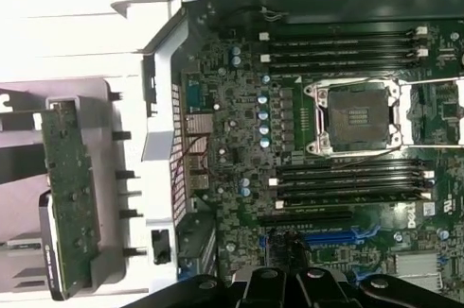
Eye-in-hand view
How long is the narrow green memory stick at (66,207), measured along its longest visible side? A rough figure will do. Spell it out. -> sixteen centimetres
